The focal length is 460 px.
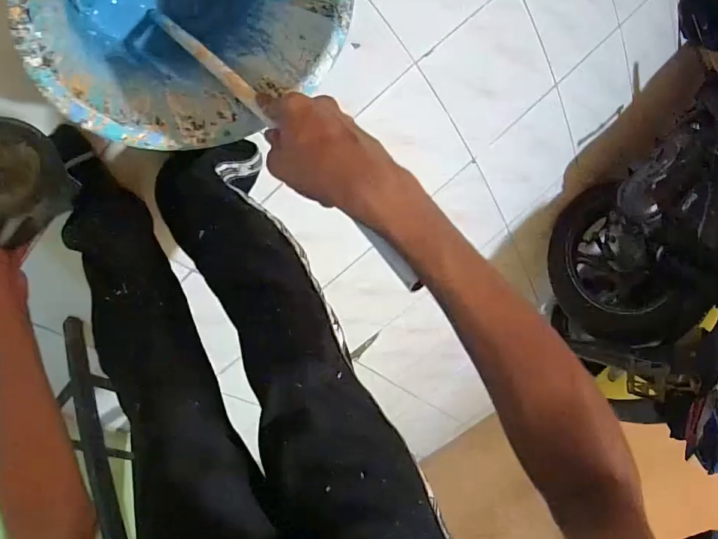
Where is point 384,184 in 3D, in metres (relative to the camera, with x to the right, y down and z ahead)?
(0.017, -0.051, 0.277)

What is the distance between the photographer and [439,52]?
2.632 ft

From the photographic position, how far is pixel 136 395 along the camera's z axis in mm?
383

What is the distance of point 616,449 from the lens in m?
0.230

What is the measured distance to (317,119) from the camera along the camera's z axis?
0.295 metres

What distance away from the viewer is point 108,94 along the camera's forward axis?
38.1 cm

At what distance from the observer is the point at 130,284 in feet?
1.546

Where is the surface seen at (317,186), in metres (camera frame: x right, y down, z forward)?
(-0.024, -0.052, 0.285)

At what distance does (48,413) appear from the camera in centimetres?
30.8

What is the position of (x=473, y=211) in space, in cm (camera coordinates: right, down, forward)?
(29.7, -14.8, 114.9)

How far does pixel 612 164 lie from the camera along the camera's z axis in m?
1.386

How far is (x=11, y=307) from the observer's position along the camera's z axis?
34.9cm
